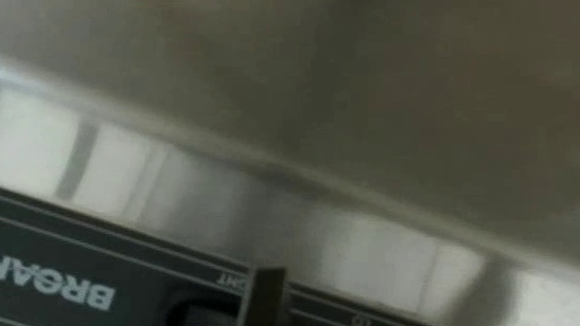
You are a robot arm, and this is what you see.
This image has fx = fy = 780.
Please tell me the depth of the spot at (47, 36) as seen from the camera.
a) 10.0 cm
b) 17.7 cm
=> b) 17.7 cm
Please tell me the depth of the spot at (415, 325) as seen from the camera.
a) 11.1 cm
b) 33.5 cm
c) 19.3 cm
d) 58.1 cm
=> c) 19.3 cm
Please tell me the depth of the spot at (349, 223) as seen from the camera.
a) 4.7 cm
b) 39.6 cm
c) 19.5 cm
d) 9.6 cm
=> c) 19.5 cm
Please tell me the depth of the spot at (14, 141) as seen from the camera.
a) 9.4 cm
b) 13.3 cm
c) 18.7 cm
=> c) 18.7 cm
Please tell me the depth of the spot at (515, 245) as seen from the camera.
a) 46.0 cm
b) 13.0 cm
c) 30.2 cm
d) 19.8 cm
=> d) 19.8 cm
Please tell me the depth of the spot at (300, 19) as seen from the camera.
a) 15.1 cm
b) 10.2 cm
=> a) 15.1 cm
